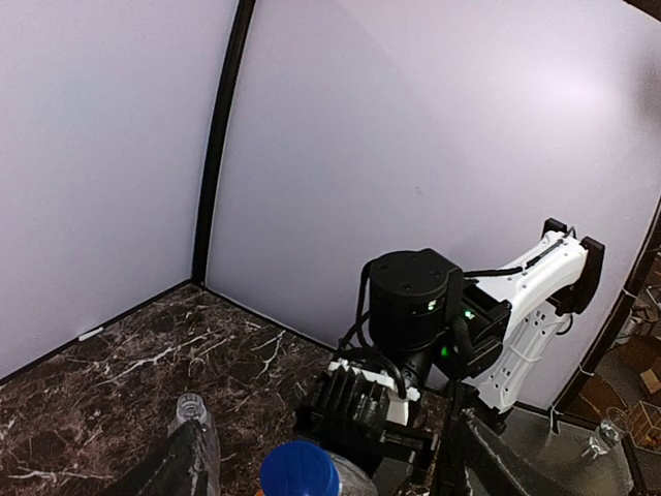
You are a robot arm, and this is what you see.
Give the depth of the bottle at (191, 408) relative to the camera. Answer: Around 31.8 centimetres
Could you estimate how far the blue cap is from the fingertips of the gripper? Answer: Around 4.2 centimetres
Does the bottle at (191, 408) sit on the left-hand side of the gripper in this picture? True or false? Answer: True
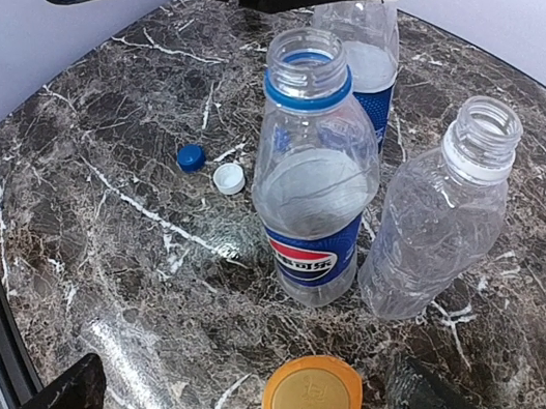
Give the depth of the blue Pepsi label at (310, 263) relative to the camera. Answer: Around 19.8 centimetres
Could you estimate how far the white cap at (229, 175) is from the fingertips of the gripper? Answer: Around 28.3 centimetres
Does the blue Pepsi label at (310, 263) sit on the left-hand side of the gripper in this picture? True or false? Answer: False
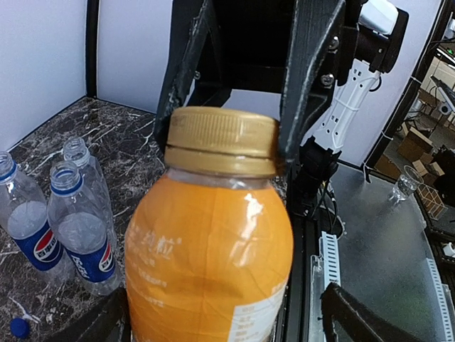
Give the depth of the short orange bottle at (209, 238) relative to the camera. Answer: Around 6.5 centimetres
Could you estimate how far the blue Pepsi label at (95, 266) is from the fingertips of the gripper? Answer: Around 21.5 centimetres
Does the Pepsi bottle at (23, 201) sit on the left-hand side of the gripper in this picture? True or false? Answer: True
